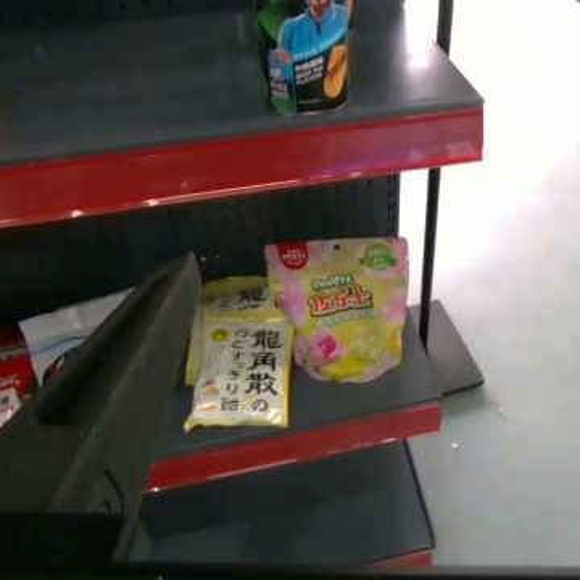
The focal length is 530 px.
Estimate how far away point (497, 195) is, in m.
2.023
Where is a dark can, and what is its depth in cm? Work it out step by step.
Pixel: (302, 24)
Opposite edges: (261, 57), (347, 57)
Size in the image = 347 - 261 = 86 px
True size ~ 6.1 cm
Depth = focal length * true size / size in the image = 530 * 6.1 / 86 = 37.6 cm
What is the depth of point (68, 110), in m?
0.421
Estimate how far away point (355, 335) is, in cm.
69.2
